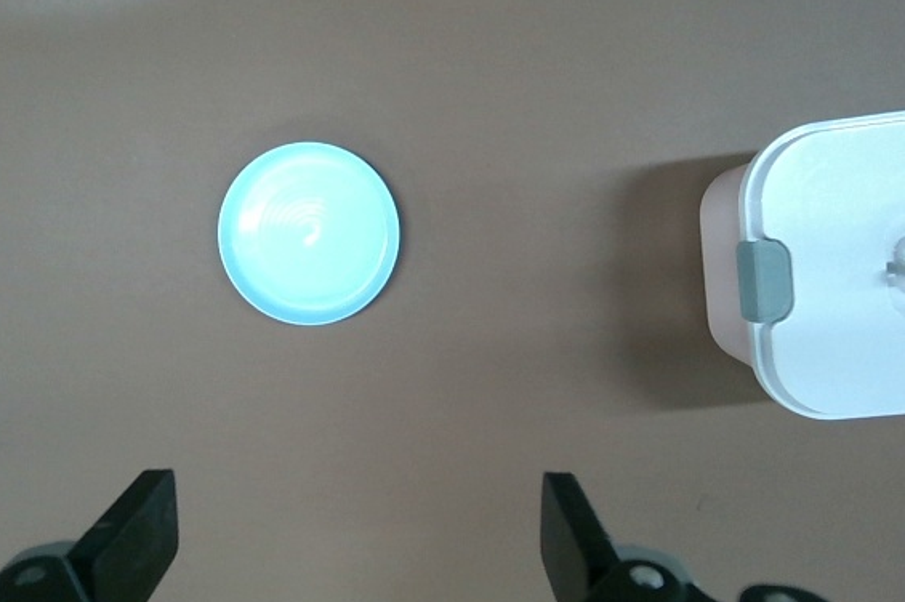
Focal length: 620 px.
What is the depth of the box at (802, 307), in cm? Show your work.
Real size ~ 23.1 cm
Edges: (802, 125), (802, 415)
Size in pixels = 415 - 125 = 290 px
Distance from the camera = focal length * real size / size in pixels = 620 * 23.1 / 290 = 49.4 cm
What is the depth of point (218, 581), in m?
0.671
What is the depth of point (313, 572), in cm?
66.7
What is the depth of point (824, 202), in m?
0.480
